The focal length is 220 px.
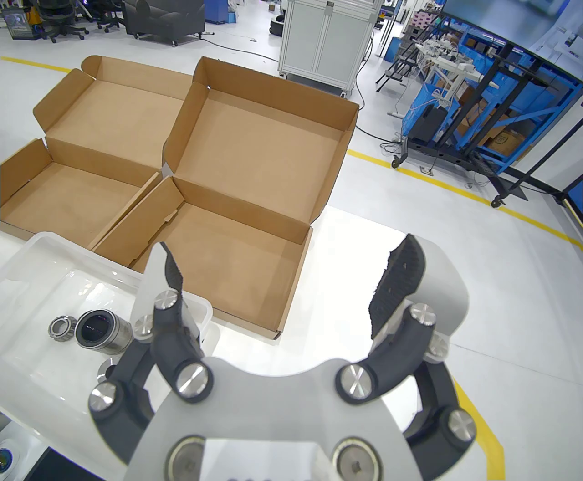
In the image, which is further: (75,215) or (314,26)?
(314,26)

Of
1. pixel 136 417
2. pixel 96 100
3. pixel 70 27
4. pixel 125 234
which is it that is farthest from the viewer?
pixel 70 27

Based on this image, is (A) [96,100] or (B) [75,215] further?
(A) [96,100]

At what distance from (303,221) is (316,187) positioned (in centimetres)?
7.2

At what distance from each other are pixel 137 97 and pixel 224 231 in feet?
1.30

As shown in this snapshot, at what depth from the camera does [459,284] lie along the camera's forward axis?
0.252ft

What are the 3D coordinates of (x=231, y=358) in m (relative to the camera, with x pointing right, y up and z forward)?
(-0.087, -0.203, 0.339)

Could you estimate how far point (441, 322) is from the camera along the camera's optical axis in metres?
0.08

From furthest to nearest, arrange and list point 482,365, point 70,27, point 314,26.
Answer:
1. point 70,27
2. point 314,26
3. point 482,365

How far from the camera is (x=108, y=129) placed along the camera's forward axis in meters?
0.47

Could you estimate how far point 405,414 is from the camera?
0.32 meters

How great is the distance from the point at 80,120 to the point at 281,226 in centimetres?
52.7

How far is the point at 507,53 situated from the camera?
1713mm

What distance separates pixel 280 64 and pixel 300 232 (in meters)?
2.36

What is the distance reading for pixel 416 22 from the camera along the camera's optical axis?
349.9cm

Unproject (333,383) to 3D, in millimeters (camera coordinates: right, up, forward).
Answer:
(13, -42, 58)

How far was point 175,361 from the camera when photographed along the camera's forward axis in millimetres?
67

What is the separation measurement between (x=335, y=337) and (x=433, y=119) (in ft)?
9.38

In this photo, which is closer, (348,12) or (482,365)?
(482,365)

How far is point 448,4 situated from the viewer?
4.708 ft

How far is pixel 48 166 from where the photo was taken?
0.48 m

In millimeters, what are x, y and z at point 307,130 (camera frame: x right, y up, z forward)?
(44, 202, 439)

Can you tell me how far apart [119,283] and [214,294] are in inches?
6.39
